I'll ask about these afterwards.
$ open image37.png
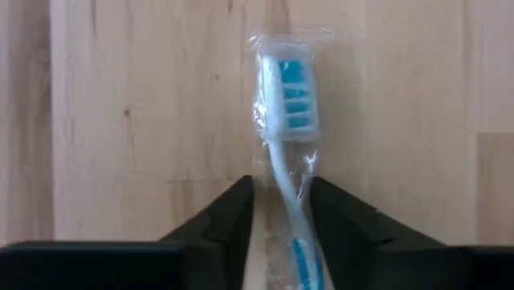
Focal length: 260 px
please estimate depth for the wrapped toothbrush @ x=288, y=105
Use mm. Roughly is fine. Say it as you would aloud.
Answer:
ninety-two millimetres
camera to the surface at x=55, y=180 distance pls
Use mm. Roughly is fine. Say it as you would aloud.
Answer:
ninety-seven millimetres
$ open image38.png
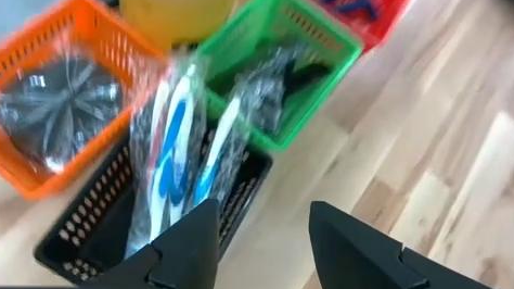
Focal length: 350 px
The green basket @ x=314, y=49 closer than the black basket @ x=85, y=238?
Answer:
no
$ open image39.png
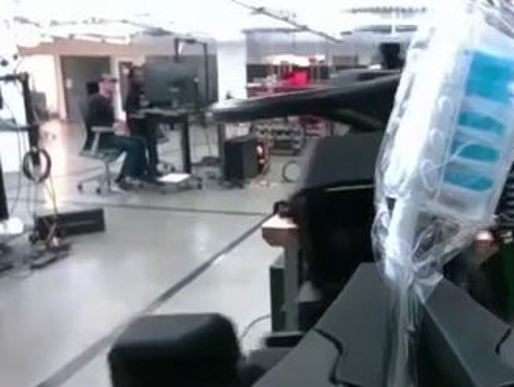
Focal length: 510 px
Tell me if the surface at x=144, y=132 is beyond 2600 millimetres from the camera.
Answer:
yes
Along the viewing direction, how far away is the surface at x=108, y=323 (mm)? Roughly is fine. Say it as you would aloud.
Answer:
three thousand one hundred twenty-nine millimetres
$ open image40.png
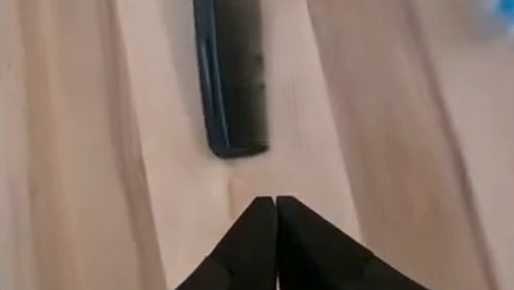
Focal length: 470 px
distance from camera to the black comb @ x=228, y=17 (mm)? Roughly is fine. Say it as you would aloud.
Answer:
one hundred ninety-six millimetres
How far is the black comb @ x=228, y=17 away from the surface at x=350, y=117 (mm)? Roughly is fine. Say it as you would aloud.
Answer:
sixty-six millimetres
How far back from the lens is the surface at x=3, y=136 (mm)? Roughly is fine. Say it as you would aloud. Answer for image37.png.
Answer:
ninety-five millimetres
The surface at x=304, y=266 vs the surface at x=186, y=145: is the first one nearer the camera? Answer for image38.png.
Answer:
no
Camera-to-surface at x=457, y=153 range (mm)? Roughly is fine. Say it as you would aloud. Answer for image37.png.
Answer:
one hundred seven millimetres
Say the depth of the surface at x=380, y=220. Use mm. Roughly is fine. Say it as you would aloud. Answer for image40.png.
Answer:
one hundred eighty-six millimetres
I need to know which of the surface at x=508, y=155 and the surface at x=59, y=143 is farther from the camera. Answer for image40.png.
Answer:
the surface at x=59, y=143
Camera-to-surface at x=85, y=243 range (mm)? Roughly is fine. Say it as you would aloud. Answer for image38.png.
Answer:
two hundred sixty-nine millimetres
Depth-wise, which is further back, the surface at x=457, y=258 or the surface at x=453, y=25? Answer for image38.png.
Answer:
the surface at x=453, y=25
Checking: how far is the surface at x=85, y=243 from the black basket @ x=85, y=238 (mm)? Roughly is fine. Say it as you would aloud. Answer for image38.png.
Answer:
four millimetres
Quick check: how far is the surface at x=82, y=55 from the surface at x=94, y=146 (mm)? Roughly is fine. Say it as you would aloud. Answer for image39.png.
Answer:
nine hundred forty-two millimetres
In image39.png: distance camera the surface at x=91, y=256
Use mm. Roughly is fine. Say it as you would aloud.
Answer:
four thousand three hundred fifty-eight millimetres
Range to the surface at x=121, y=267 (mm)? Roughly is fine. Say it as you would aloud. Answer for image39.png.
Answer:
four thousand sixty-six millimetres
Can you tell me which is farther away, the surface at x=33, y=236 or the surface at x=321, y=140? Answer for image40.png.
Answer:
the surface at x=33, y=236
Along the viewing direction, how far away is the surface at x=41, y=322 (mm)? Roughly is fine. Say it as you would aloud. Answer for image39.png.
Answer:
three thousand two hundred twenty-seven millimetres
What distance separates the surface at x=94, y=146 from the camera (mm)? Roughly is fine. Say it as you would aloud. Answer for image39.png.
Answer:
five thousand four hundred forty-four millimetres
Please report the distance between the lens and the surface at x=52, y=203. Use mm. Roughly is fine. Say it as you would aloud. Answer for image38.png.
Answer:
two hundred eighty-one millimetres
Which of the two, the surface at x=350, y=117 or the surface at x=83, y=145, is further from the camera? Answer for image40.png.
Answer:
the surface at x=83, y=145
